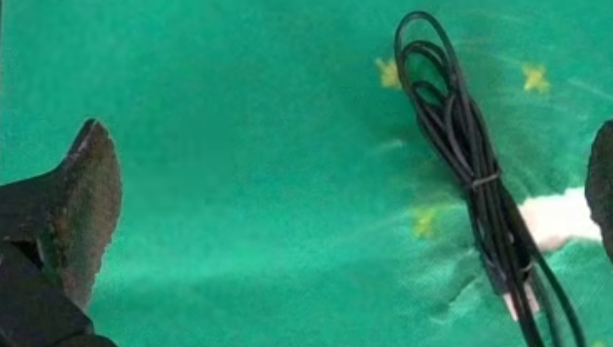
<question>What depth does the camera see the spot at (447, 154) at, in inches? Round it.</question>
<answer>12 in</answer>
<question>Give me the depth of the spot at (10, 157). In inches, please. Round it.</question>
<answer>12 in</answer>
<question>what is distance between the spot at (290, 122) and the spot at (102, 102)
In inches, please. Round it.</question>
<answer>3 in</answer>
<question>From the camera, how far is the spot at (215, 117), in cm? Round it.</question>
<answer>32 cm</answer>
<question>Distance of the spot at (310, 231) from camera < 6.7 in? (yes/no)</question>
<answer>no</answer>
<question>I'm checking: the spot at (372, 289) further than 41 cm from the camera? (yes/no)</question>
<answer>no</answer>
